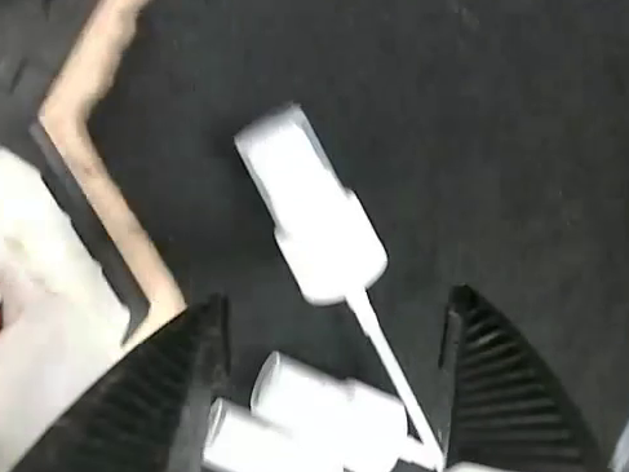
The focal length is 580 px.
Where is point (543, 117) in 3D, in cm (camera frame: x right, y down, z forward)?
(5.5, -2.9, 14.5)

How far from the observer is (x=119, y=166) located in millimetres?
143

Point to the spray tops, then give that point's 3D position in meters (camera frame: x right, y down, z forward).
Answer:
(313,216), at (0.000, -0.005, 0.141)

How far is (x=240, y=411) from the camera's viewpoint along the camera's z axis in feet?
0.577

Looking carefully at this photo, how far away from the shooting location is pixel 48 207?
0.147 metres

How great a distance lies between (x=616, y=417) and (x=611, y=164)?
90 millimetres

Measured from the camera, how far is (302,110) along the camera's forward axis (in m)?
0.141

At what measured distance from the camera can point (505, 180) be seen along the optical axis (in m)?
0.153

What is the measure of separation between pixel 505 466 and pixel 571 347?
109 millimetres

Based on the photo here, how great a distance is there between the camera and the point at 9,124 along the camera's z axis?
5.37 inches

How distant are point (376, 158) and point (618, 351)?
99mm

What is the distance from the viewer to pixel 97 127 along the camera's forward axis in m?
0.138

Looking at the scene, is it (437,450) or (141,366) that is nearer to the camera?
(141,366)

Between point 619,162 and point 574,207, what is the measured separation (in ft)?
0.050

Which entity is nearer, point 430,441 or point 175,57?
point 175,57

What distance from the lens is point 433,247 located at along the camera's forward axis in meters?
0.160

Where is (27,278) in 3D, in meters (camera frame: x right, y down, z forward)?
(-0.077, 0.012, 0.155)
